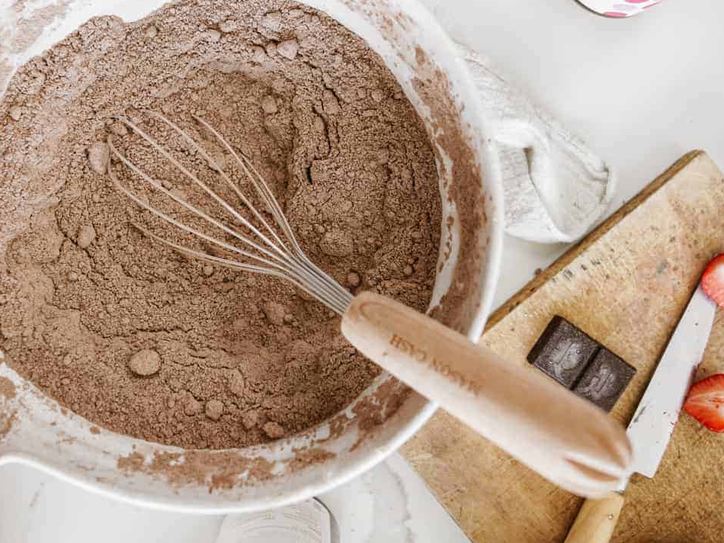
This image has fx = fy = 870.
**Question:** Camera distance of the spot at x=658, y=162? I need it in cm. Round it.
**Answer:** ~52 cm

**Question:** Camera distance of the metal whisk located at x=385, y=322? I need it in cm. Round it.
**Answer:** ~34 cm

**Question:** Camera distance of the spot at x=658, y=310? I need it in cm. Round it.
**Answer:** ~50 cm

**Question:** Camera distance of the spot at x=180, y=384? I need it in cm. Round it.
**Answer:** ~45 cm

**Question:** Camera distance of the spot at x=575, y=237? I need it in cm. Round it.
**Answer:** ~50 cm

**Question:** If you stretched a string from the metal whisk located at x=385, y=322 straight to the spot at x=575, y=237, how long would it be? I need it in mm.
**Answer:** ~203 mm

